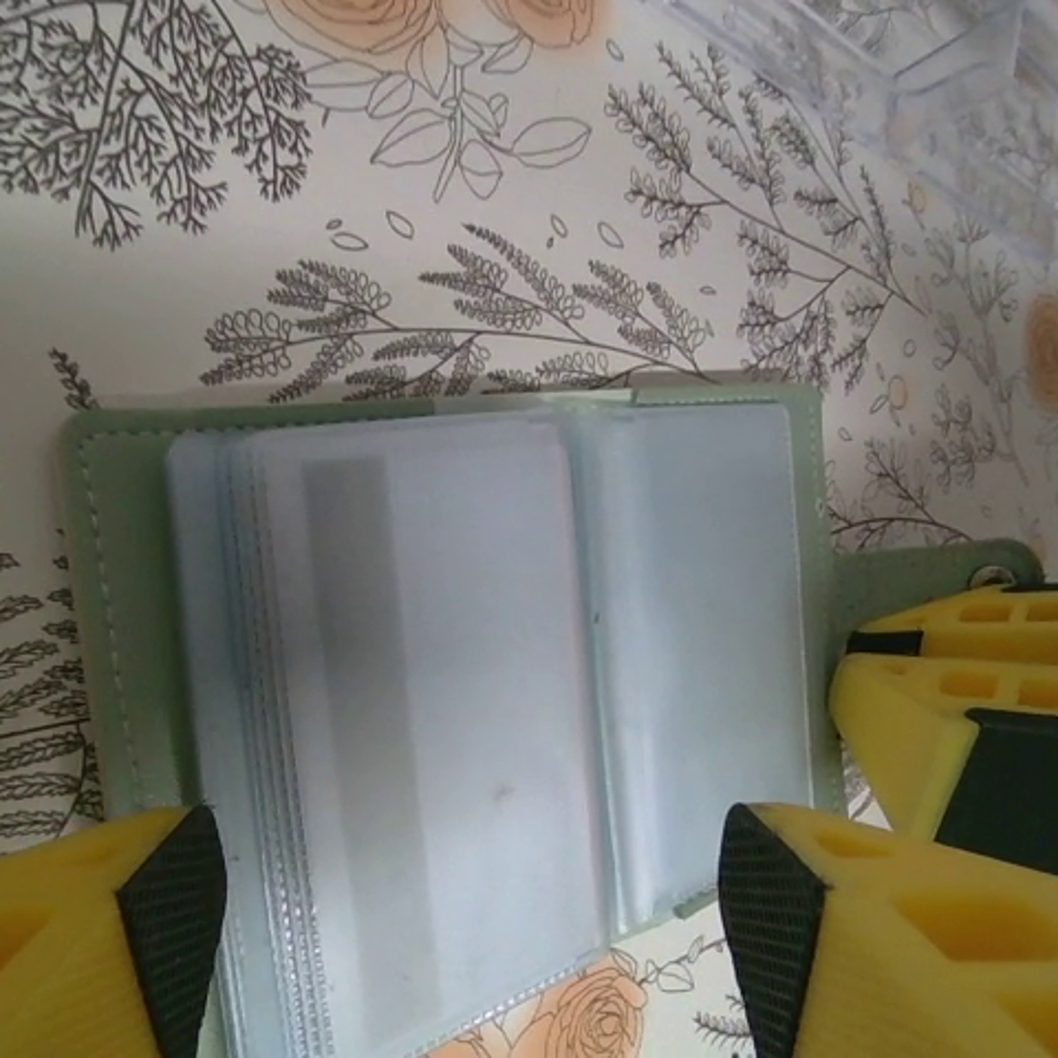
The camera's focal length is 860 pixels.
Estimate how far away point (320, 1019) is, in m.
0.121
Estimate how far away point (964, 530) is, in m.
0.245
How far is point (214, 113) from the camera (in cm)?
12.2
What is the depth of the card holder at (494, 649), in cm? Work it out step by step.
True span ≈ 9.4 cm
Edges: (477, 416), (520, 996)
Span in pixels = √((520 − 477)² + (996 − 416)²) = 582 px
Depth = focal length × true span / span in pixels = 860 × 9.4 / 582 = 13.9 cm
